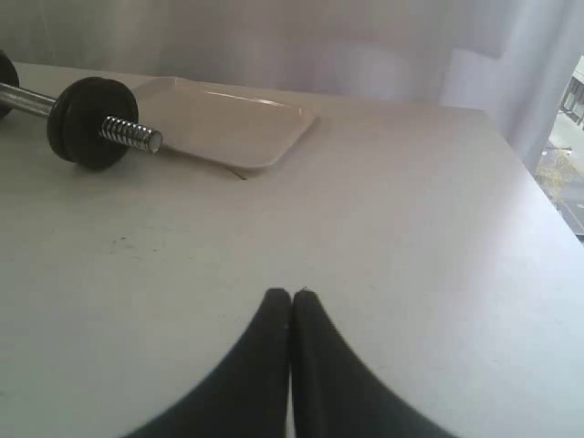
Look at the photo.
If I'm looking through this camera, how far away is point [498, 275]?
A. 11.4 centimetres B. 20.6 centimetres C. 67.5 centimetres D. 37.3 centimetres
D
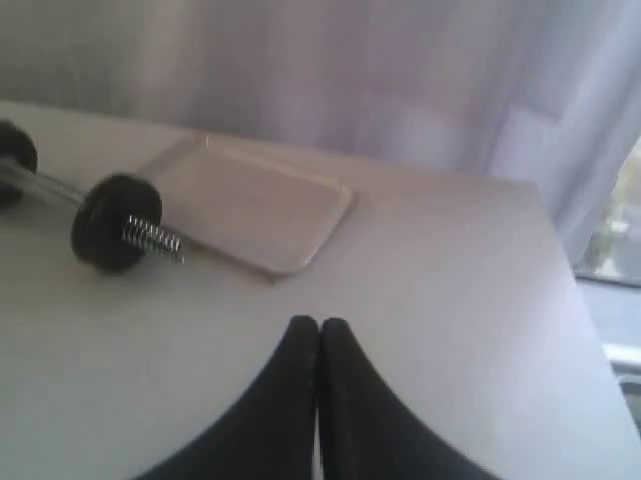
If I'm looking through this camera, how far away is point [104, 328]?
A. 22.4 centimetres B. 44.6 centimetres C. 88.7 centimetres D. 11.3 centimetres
B
